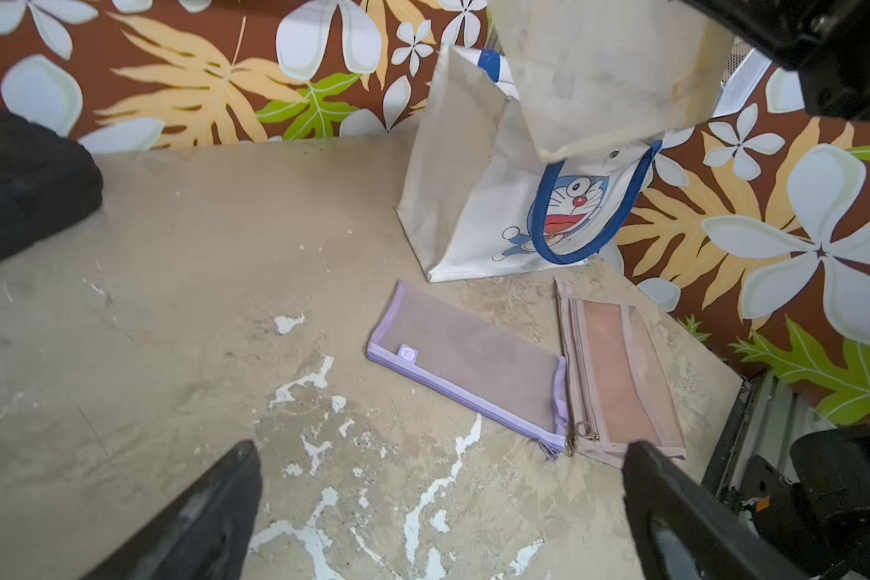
Input: If I wanted my jaws lined up with the canvas bag near (455, 192), how far would I slide sideways?
Output: Roughly 1.6 centimetres right for the canvas bag near (455, 192).
Input: Does the TCP fall short of the canvas bag near (455, 192) after 30 centimetres along its heading? Answer yes or no.
Output: yes
